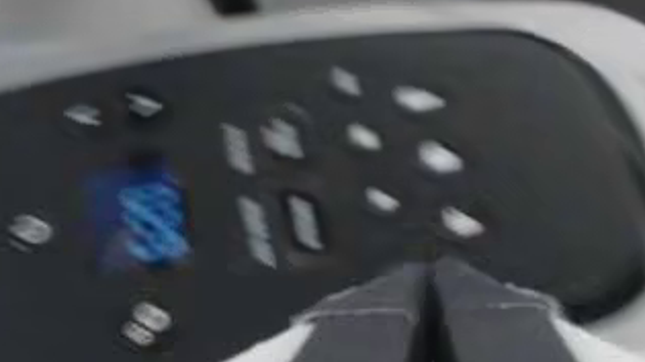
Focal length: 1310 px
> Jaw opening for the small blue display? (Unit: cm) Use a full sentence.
The estimated width of the small blue display is 1.8 centimeters.
